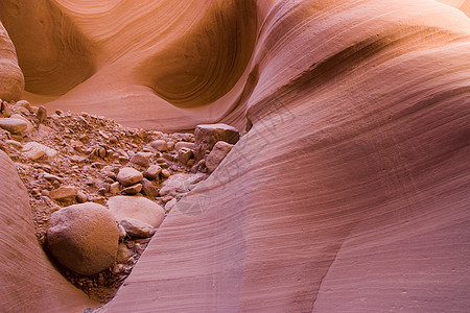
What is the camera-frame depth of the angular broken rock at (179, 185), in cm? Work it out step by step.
Edges: (161, 187), (205, 177)
Physical size parallel to the image plane: about 26.2 cm
Size in pixels = sqrt((205 - 161)^2 + (187 - 177)^2) = 45 px
Focal length: about 310 px
Distance from the camera = focal length * physical size / size in pixels = 310 * 26.2 / 45 = 180.5 cm
